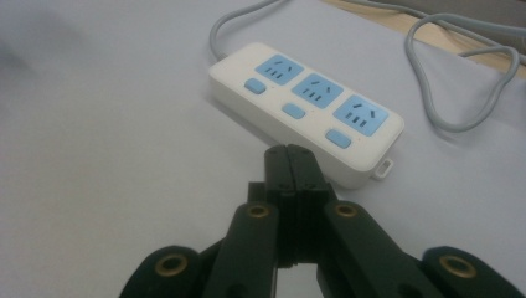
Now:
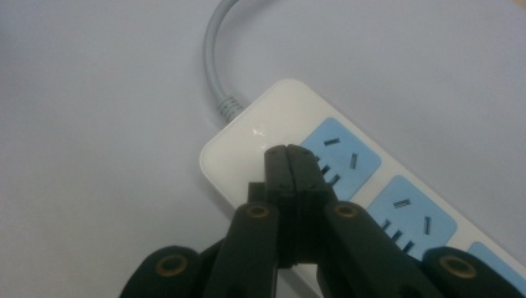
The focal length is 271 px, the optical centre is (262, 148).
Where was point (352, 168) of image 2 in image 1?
[288, 71]
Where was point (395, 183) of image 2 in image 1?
[311, 75]
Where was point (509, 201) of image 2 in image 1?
[384, 102]
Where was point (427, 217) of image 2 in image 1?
[328, 87]
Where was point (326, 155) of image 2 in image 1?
[275, 67]
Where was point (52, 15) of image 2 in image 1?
[117, 32]
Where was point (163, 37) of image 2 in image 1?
[183, 40]
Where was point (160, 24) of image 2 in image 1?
[182, 34]
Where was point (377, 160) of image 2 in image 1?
[302, 68]
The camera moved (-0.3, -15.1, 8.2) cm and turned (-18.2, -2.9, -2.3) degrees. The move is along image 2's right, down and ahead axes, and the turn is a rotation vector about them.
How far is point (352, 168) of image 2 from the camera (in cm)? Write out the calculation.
Same point in image 1: (288, 71)
Lens distortion: small
With the camera's turn undone = (288, 71) rotated by (18.2, 2.9, 2.3) degrees = (313, -35)
Shift in y = -35 - 168 = -203 px
Pixels from centre = -35 - 148 = -183 px
Depth = (focal length × move down - pixels from centre × move ahead) / shift = (271 × (-15.1) - (-183) × 8.2) / (-203) = (-4092.1 - (-1500.6)) / (-203) = -2591.5 / (-203) = 12.8 cm
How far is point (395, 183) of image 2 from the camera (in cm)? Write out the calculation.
Same point in image 1: (311, 75)
Lens distortion: small
With the camera's turn undone = (311, 75) rotated by (18.2, 2.9, 2.3) degrees = (340, -29)
Shift in y = -29 - 183 = -212 px
Pixels from centre = -29 - 148 = -177 px
Depth = (focal length × move down - pixels from centre × move ahead) / shift = (271 × (-15.1) - (-177) × 8.2) / (-212) = (-4092.1 - (-1451.4)) / (-212) = -2640.7 / (-212) = 12.5 cm
